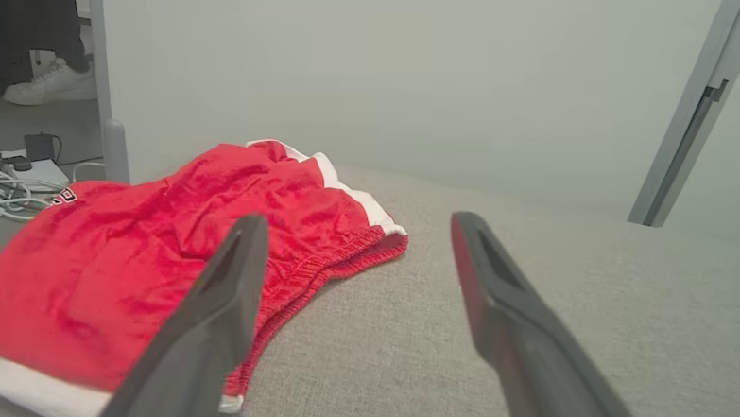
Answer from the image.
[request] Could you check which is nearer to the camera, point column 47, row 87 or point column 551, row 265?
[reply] point column 551, row 265
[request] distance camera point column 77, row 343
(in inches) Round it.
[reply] 9
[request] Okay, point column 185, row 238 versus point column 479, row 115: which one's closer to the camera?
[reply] point column 185, row 238
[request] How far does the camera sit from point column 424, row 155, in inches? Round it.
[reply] 31
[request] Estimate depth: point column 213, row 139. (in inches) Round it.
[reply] 33
